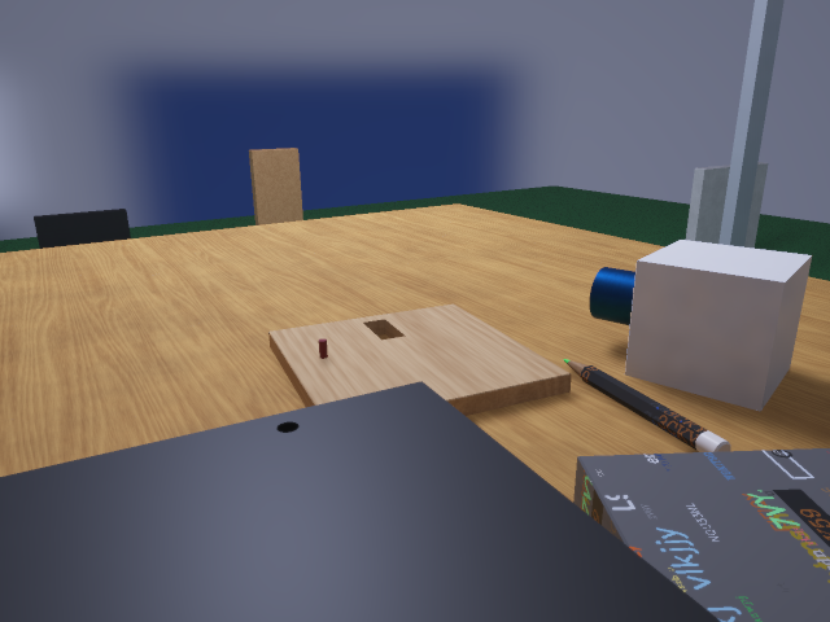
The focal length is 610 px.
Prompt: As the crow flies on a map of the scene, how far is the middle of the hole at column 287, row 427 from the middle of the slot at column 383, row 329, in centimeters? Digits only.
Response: 21.1

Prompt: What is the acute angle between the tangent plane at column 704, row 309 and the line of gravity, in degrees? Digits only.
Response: 0

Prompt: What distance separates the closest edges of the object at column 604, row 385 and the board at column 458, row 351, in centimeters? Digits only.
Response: 1.2

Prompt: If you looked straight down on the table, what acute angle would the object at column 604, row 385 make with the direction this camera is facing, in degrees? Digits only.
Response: 23

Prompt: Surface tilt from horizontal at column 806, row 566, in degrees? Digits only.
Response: 0

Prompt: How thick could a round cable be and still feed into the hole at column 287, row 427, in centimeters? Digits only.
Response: 0.7

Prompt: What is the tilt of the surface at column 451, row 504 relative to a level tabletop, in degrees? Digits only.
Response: 0

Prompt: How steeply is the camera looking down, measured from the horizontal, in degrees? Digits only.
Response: 18

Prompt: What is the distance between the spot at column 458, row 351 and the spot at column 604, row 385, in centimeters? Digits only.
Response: 8.9

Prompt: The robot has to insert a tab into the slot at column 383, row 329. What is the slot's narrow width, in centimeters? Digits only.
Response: 1.7

